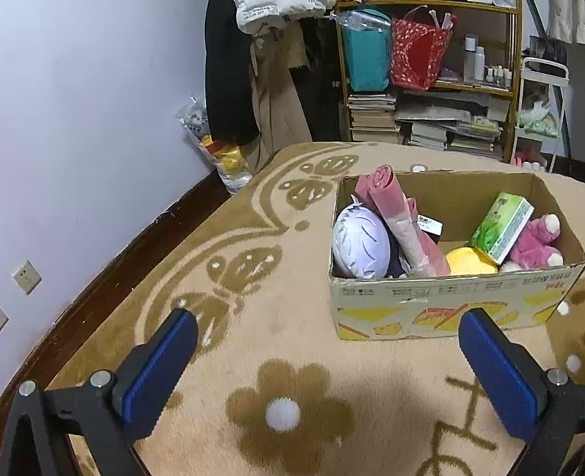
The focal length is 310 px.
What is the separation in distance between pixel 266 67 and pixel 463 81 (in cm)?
76.3

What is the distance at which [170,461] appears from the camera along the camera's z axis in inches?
9.09

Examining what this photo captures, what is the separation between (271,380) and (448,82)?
1145 mm

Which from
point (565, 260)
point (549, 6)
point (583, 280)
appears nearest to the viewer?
point (565, 260)

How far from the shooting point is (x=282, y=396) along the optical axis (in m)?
0.276

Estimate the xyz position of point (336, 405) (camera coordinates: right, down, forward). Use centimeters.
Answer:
(3.7, 15.9, 26.2)

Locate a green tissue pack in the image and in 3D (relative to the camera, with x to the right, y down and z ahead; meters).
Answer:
(501, 228), at (0.216, -0.008, 0.269)

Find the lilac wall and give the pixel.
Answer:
(57, 120)

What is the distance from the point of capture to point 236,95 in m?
1.054

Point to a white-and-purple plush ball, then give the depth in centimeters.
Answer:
(361,243), 23.4 centimeters

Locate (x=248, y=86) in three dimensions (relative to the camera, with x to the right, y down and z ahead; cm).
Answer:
(-17.6, -56.2, 105.5)

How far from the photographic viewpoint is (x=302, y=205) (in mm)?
517

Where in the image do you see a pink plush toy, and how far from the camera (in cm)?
(537, 241), 24.6 cm

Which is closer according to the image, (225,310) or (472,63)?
(225,310)

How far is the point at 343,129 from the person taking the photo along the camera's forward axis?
1254 millimetres

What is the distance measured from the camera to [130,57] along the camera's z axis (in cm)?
89.5

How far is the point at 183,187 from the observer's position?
130.9cm

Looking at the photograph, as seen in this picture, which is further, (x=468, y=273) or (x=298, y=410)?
(x=468, y=273)

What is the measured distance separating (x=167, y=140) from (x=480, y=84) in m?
1.257

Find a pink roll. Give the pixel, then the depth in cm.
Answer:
(398, 220), 24.0 cm

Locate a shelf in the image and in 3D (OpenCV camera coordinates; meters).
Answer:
[434, 95], at (0.540, -0.555, 1.020)

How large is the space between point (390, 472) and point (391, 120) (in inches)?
46.46

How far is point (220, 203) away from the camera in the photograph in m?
1.486
